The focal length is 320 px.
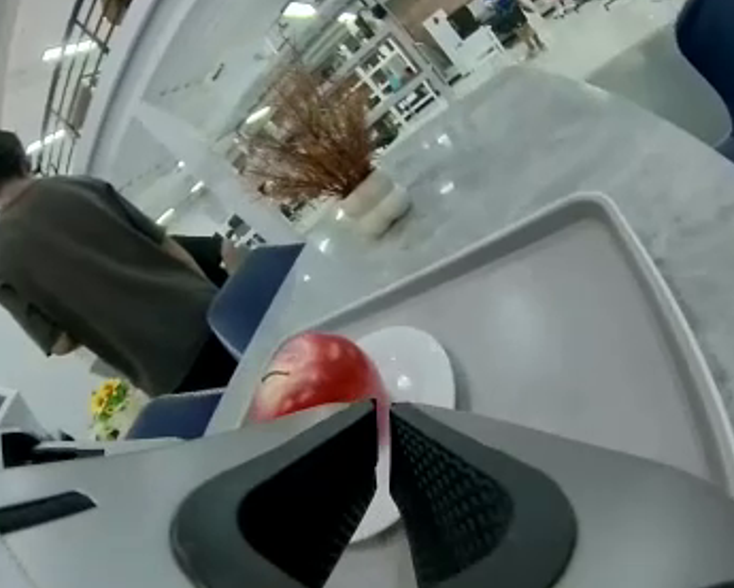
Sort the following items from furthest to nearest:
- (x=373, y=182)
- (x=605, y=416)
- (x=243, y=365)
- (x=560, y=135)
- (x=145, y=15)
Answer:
1. (x=145, y=15)
2. (x=243, y=365)
3. (x=373, y=182)
4. (x=560, y=135)
5. (x=605, y=416)

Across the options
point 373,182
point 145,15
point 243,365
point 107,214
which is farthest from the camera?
point 145,15

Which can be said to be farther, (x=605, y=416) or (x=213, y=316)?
(x=213, y=316)

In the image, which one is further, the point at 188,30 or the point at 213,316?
the point at 188,30

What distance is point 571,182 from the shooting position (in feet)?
0.796

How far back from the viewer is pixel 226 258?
1.639 m

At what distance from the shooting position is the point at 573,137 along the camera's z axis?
0.275 m

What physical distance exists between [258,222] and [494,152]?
116.01 inches

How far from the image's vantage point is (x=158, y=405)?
1.835ft

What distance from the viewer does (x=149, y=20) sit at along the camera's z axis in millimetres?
1782

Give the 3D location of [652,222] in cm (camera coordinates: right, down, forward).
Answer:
(18.7, -4.1, 16.4)

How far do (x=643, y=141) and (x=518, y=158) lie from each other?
148mm

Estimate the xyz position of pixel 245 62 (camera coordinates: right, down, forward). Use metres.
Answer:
(-0.990, -1.785, 2.073)

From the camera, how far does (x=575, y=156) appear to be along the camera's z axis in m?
0.257

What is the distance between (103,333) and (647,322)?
928mm

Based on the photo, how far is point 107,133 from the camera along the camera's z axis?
101.06 inches

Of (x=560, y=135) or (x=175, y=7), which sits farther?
(x=175, y=7)

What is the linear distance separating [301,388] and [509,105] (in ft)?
1.753

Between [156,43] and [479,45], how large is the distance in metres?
4.070

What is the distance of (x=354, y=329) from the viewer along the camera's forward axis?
33.5 cm

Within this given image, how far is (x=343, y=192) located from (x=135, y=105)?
3.274 metres

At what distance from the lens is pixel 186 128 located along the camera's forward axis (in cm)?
255.0

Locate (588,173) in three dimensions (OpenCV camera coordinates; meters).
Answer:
(0.193, -0.100, 0.232)
